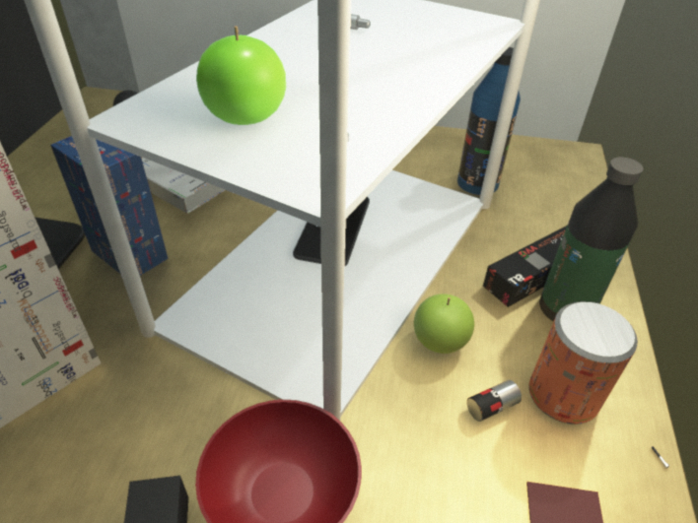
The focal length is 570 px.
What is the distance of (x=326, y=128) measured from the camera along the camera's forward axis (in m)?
0.329

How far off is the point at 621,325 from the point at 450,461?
206 mm

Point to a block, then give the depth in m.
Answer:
[156, 513], 0.459 m

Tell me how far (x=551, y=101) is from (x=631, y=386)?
2.367ft

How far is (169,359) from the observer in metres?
0.626

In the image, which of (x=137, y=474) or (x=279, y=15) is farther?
(x=279, y=15)

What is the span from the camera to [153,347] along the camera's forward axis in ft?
2.092

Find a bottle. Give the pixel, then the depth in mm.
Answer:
(485, 127), 793 mm

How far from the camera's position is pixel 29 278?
50.3 centimetres

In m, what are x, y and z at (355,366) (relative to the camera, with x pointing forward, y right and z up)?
(0.614, 0.007, -0.115)

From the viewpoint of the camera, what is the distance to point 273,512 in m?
0.500

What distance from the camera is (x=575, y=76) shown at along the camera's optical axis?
1118 millimetres

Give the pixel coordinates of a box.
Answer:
(127, 201)

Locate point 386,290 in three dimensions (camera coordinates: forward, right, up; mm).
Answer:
(701, 47, -35)

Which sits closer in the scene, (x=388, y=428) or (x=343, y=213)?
(x=343, y=213)

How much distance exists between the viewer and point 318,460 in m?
0.533

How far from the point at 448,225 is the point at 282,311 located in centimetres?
27.6

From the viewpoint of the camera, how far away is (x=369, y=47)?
602 millimetres

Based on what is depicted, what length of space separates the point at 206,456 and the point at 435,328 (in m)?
0.262
